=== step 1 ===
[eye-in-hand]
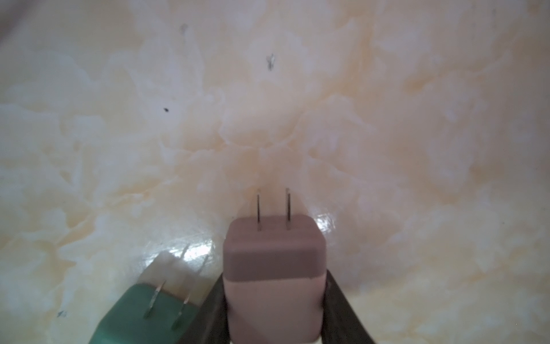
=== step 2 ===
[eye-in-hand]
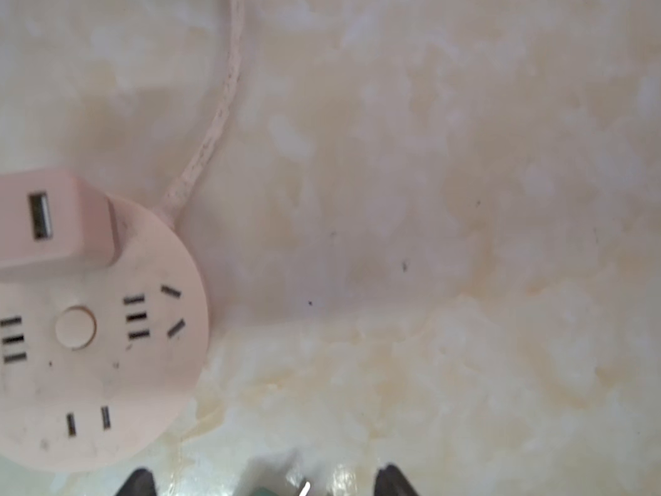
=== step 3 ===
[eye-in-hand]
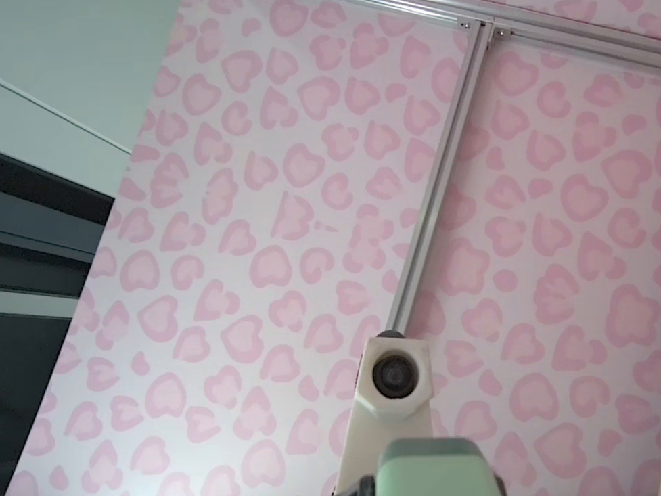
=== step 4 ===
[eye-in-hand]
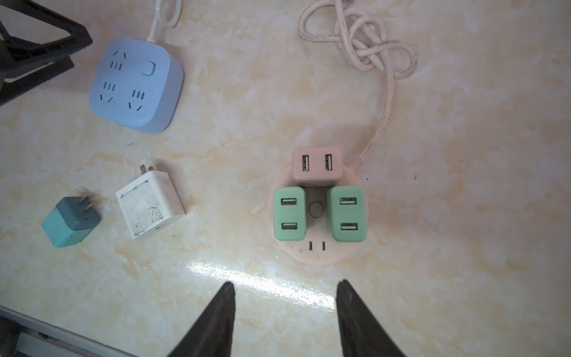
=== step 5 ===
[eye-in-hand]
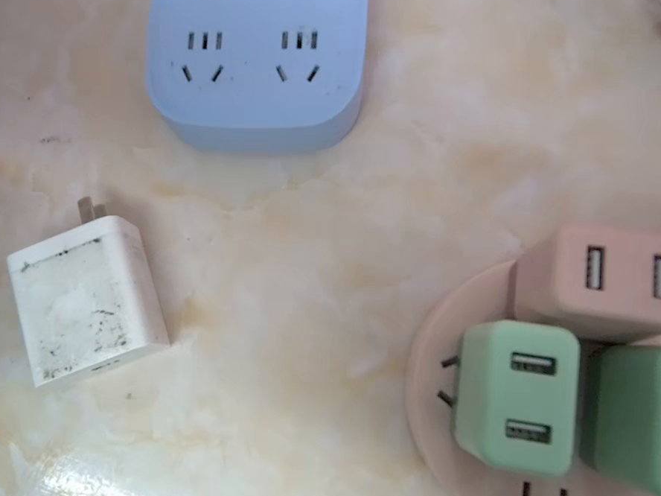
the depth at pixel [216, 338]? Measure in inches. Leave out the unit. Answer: 8.9
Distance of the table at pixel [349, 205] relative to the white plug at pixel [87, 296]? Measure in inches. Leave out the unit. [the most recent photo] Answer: 4.8
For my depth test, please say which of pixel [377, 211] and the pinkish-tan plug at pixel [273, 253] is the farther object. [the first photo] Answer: pixel [377, 211]
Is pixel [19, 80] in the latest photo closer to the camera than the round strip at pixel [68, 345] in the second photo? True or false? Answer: False.
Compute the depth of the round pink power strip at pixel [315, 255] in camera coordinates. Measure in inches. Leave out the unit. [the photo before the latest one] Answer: 7.8
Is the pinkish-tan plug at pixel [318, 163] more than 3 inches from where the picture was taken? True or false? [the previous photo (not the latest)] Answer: True.
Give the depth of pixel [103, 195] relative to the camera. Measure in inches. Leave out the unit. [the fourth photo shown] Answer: 10.5
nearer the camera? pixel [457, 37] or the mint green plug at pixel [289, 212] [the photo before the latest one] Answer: mint green plug at pixel [289, 212]
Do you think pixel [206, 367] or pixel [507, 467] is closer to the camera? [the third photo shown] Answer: pixel [507, 467]
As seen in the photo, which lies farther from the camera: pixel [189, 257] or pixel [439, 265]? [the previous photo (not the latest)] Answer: pixel [189, 257]
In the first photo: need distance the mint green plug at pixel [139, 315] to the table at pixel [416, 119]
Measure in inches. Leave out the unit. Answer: 6.0
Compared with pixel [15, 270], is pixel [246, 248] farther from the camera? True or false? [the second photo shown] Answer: True.
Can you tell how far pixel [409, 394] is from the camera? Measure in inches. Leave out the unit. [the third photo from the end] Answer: 7.2
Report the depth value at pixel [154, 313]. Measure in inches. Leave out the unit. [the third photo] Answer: 33.5
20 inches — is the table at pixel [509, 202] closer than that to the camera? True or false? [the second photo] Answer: True.
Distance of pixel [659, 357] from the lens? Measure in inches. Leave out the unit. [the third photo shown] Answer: 22.1
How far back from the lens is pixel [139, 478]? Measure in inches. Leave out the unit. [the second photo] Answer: 3.3
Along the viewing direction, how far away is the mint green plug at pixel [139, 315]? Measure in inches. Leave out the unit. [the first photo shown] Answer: 3.3
